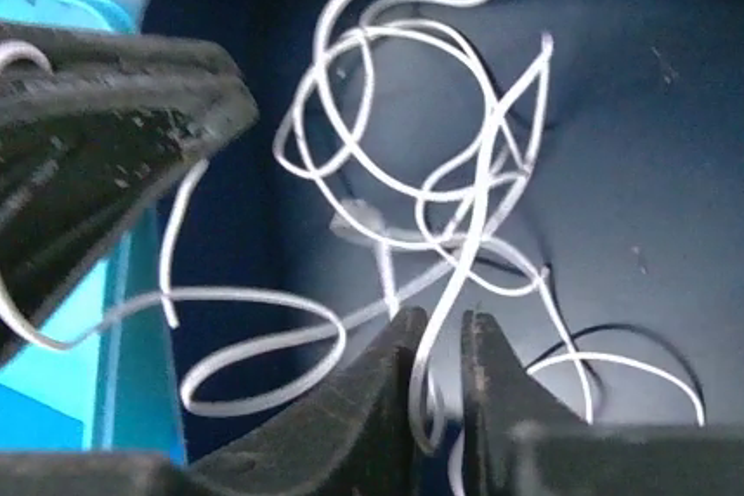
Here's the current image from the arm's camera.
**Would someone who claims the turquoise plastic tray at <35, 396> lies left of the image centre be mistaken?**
No.

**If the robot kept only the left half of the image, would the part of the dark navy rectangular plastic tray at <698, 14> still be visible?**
No.

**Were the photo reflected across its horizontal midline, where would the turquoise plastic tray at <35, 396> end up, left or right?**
Left.

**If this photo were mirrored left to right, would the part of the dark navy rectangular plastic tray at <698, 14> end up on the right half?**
No.

